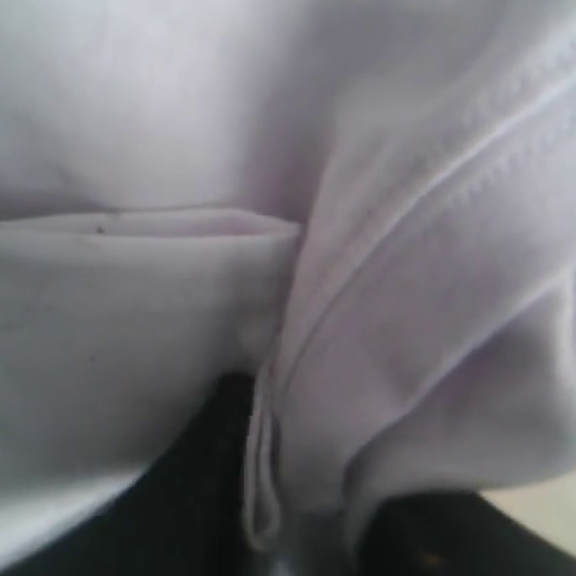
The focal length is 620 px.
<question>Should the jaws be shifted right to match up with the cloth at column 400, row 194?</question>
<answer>yes</answer>
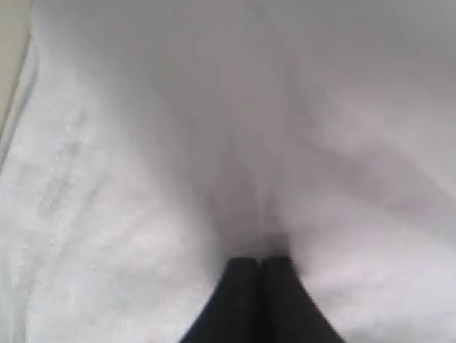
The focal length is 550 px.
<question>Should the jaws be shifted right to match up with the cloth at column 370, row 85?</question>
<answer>yes</answer>
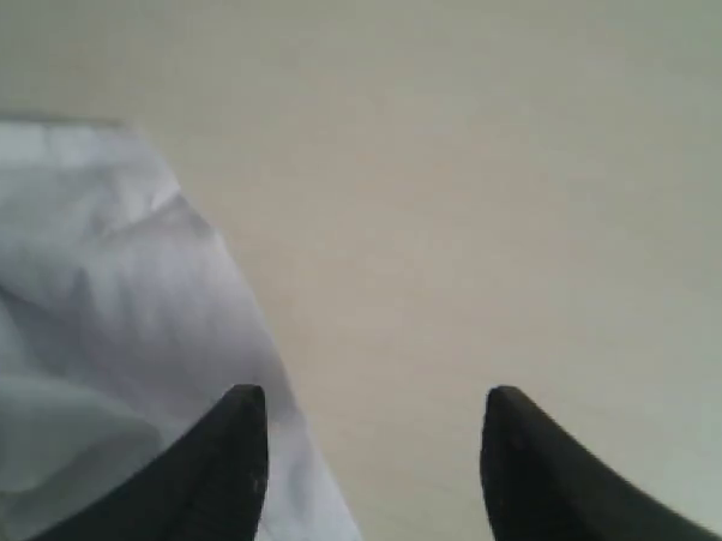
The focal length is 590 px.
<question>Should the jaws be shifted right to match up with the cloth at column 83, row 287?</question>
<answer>no</answer>
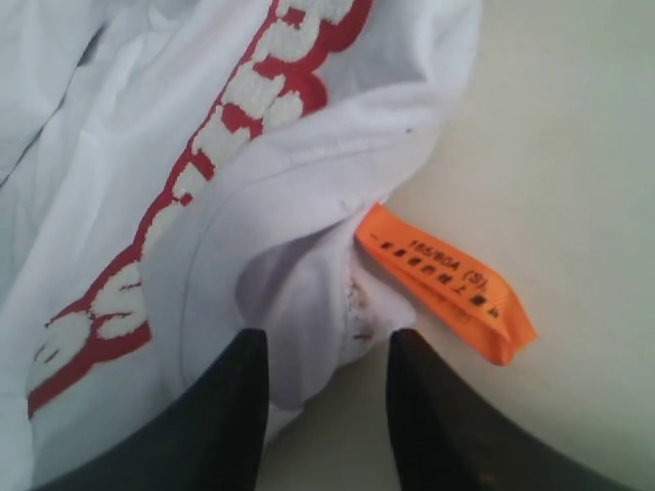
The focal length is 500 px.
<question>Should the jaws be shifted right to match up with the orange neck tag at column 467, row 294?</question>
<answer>yes</answer>
